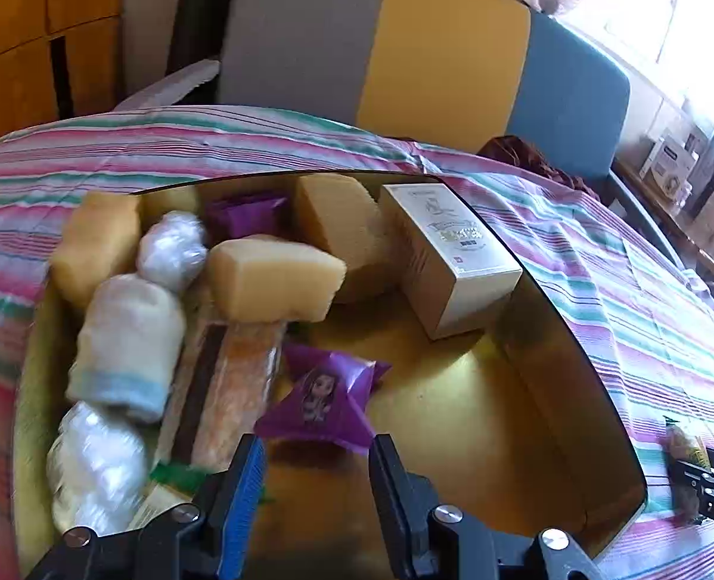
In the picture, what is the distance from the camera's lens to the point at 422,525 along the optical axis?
0.224ft

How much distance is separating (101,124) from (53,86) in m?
0.685

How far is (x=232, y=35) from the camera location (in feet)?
2.446

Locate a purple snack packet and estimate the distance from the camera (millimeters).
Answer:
(323, 401), 143 millimeters

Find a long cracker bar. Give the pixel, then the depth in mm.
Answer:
(227,395), 153 mm

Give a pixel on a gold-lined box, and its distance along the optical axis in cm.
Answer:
[550, 408], 19.7 cm

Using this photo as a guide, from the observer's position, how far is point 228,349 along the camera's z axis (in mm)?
171

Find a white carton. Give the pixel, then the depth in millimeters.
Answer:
(449, 251), 197 millimeters

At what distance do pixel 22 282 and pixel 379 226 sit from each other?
10.65 inches

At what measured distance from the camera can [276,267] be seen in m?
0.171

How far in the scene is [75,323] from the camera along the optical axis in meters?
0.166

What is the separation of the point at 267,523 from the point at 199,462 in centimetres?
4.3

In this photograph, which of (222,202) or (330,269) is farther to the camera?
(222,202)

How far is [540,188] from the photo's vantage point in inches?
19.53

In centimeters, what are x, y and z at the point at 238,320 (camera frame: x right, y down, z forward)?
(-6.0, 1.5, 17.7)

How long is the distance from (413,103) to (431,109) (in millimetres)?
47

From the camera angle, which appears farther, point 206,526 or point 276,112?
point 276,112

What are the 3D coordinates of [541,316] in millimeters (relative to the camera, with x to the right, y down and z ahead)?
(113, 13, 204)

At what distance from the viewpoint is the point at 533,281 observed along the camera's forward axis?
21.0cm

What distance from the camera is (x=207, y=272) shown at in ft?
0.625

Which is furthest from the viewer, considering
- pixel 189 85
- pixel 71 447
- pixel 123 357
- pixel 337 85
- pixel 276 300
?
pixel 337 85
